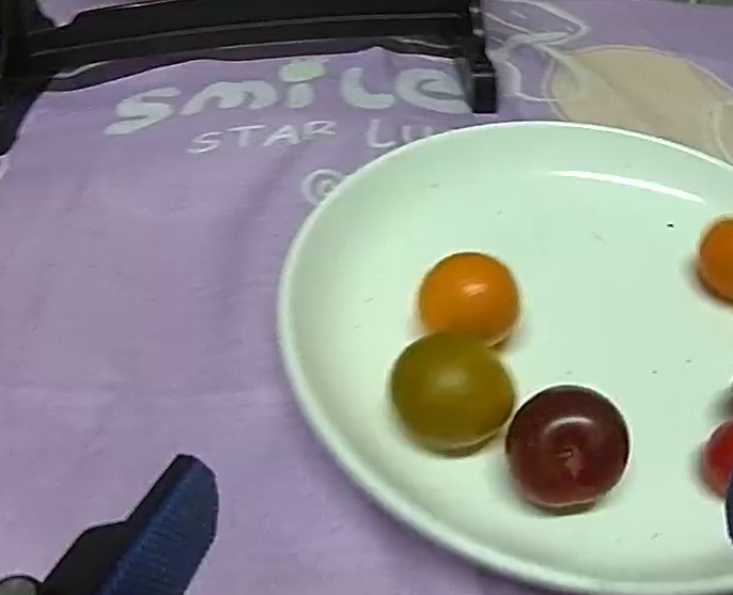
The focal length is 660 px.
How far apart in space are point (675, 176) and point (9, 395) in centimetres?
33.6

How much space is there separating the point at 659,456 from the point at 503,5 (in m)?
0.44

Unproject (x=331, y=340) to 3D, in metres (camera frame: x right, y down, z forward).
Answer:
(-0.013, 0.016, 0.246)

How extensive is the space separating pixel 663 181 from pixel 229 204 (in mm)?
226

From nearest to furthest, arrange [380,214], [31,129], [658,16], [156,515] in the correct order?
[156,515] → [380,214] → [31,129] → [658,16]

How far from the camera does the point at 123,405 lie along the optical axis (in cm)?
24.3

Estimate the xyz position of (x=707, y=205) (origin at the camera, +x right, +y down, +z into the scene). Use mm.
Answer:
(175, -47, 305)

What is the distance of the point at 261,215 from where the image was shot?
0.32 metres

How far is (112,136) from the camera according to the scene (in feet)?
1.27

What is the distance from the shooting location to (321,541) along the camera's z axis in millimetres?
204

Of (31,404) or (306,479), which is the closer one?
(306,479)

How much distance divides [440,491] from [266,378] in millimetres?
85

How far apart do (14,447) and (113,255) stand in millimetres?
111

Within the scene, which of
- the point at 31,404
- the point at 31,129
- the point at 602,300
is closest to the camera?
the point at 31,404

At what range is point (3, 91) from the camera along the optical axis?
399mm

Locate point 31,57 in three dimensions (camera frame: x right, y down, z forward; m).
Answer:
(-0.261, -0.176, 0.430)

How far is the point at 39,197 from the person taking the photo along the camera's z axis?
0.34 metres

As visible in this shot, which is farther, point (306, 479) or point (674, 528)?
point (306, 479)

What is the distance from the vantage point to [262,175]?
1.130ft

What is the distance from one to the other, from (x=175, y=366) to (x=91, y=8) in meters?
0.41

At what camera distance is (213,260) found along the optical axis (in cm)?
30.1

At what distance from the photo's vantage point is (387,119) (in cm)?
38.5

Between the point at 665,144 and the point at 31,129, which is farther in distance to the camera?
the point at 31,129
